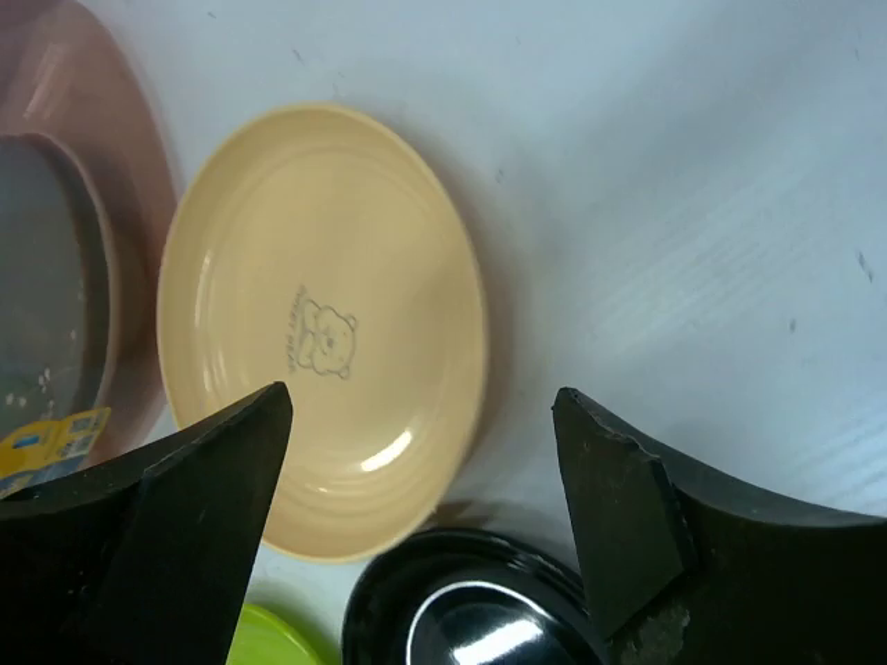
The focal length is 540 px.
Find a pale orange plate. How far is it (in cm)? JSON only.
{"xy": [319, 333], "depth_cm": 26.2}
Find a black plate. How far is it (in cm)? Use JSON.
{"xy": [471, 610], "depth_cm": 21.9}
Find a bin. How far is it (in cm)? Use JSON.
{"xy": [56, 208], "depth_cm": 31.2}
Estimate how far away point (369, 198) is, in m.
0.240
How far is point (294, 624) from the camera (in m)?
0.285
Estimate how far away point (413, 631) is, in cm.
23.4
